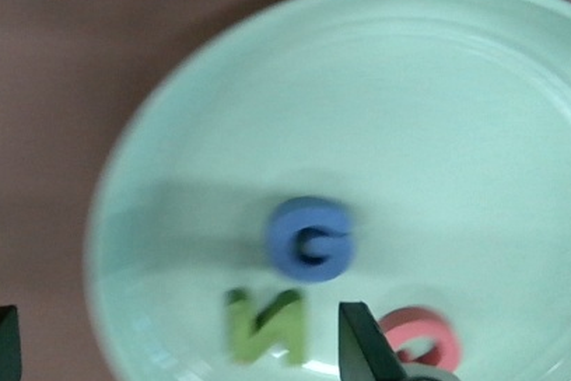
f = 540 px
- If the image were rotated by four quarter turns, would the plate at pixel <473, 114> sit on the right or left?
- Right
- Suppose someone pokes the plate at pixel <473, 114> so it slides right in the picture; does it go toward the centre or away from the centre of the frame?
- Away from the centre
